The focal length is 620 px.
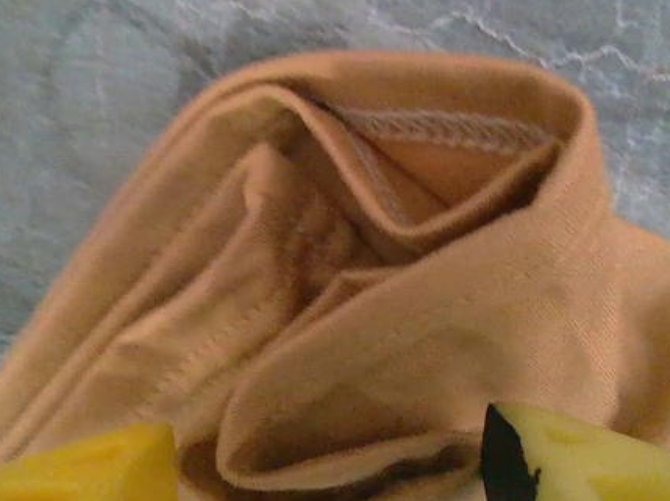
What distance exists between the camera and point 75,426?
0.343 ft

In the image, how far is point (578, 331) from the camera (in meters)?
0.090

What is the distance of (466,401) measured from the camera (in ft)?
0.312

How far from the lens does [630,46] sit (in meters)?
0.107

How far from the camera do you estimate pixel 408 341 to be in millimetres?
90

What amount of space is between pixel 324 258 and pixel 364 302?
0.050 feet

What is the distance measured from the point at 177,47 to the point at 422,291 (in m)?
0.055

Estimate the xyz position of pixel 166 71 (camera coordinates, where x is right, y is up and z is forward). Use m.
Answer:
(-0.028, 0.030, 0.099)

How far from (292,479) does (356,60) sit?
0.064 metres

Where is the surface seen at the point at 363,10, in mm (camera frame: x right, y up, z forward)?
(5, 40, 100)

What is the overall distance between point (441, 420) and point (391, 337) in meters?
0.017

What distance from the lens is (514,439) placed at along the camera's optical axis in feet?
0.264

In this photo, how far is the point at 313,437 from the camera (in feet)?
0.318

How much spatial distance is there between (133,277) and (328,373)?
3.6 centimetres

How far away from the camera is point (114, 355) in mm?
100

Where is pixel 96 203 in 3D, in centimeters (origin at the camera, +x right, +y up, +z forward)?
(-4.1, 0.8, 10.3)

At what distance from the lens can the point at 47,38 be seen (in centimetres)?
9.5

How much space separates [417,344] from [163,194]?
0.152ft
